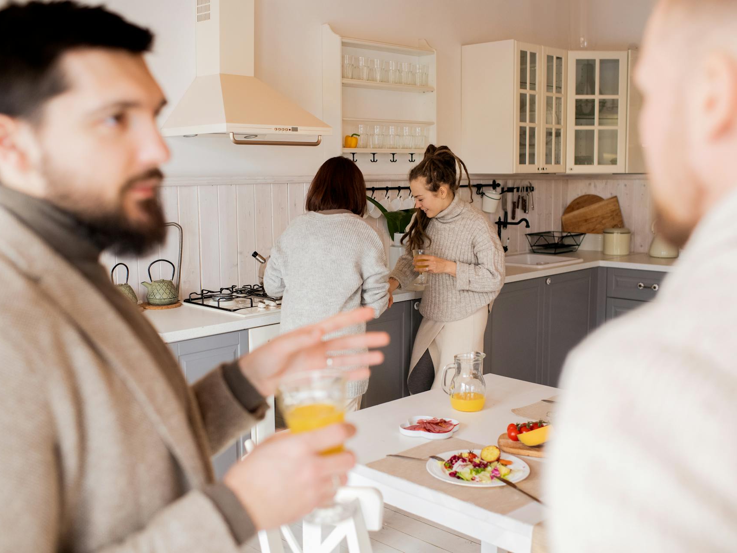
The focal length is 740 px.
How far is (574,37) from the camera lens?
505 centimetres

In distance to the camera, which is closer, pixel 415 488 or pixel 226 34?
pixel 415 488

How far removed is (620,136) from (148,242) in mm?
4638

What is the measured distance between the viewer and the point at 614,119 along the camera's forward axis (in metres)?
5.01

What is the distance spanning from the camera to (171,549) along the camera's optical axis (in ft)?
2.28

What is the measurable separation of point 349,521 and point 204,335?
1.39 metres

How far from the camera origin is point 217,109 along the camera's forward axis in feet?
9.91

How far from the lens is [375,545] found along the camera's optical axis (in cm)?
288

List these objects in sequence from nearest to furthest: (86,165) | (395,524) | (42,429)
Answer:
1. (42,429)
2. (86,165)
3. (395,524)

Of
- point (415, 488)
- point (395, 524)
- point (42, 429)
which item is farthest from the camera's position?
point (395, 524)

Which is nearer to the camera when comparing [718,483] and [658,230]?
[718,483]

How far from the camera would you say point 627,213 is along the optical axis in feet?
18.1

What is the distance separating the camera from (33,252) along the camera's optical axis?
0.73m

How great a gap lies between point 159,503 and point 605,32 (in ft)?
17.8

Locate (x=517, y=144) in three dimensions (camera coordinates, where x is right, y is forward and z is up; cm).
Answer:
(93, 462, 82)

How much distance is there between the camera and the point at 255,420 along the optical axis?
3.39 feet

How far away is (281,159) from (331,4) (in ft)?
2.95

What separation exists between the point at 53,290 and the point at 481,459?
1241 mm

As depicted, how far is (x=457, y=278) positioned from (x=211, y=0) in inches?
65.1

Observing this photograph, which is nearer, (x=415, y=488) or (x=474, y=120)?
(x=415, y=488)

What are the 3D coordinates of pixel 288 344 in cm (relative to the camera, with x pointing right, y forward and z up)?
(-11, 102, -9)

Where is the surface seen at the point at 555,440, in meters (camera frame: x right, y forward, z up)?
(0.13, 0.53, -0.12)

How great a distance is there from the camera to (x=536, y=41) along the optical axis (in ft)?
17.3
